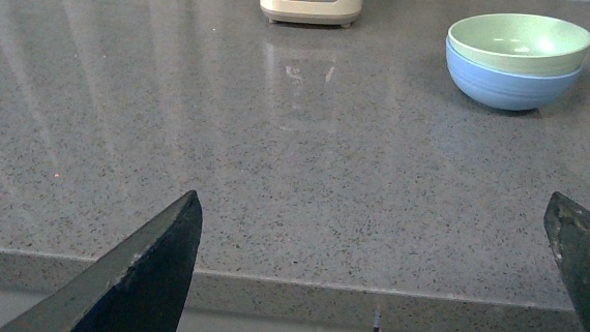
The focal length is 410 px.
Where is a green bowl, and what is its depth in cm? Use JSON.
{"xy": [515, 43], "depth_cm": 46.5}
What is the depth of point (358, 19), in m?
0.66
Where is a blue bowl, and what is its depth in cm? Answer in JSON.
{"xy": [495, 88], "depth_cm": 39.2}
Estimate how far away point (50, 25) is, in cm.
59.6
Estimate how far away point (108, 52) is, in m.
0.52
